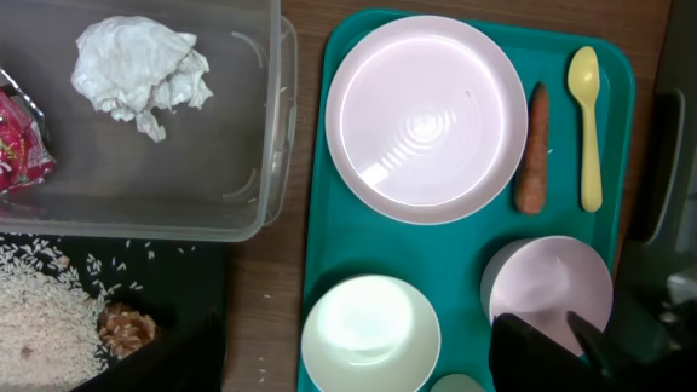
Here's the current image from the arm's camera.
If only the right half of the picture were blacked out, would the red shiny wrapper seen at 21,162 be mostly blacked out too? no
Hooking the red shiny wrapper seen at 21,162 and towing it leftward across the picture would take it which way, toward the centre or away from the centre? away from the centre
